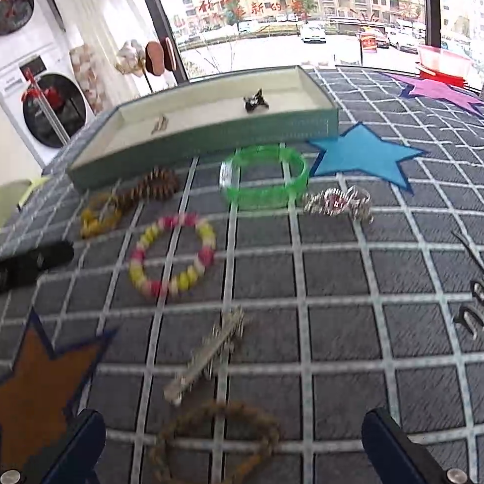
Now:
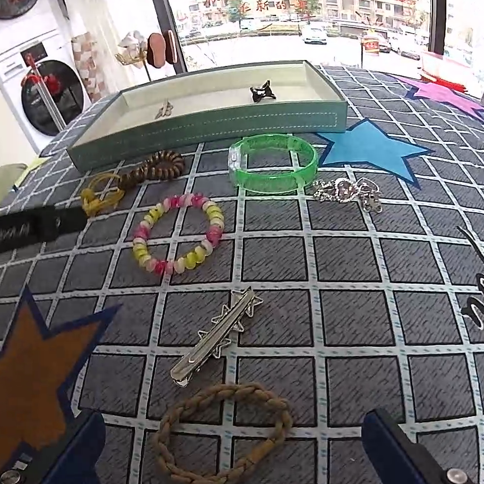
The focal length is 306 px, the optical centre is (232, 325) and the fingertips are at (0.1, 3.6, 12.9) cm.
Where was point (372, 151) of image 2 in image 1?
[364, 157]
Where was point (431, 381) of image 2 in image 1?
[419, 394]
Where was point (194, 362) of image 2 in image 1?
[186, 381]
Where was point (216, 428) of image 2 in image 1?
[208, 443]
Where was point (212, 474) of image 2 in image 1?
out of view
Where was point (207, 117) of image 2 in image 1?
[200, 132]
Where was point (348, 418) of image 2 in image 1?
[334, 432]
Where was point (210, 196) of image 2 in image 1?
[203, 213]
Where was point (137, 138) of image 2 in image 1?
[133, 155]
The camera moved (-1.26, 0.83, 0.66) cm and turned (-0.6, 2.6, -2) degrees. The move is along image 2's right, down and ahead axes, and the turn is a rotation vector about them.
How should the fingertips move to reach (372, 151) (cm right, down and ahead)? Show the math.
In image 1: (364, 157)
Lens distortion: too large to triangulate
Depth: about 22.1 cm
Right of the camera: about 12.6 cm
Down from the camera: about -15.6 cm
From the fingertips = (right, down, depth) - fingertips = (12.6, -15.6, 22.1) - (0.1, 3.6, 12.9) = (12.5, -19.2, 9.2) cm
Between the fingers? no
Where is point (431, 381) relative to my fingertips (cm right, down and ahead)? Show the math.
In image 1: (419, 394)
Lens distortion: too large to triangulate
Depth: about 12.5 cm
Right of the camera: about 9.8 cm
Down from the camera: about 2.7 cm
From the fingertips = (right, down, depth) - fingertips = (9.8, 2.7, 12.5) - (0.1, 3.6, 12.9) = (9.7, -0.9, -0.4) cm
Between the fingers? no
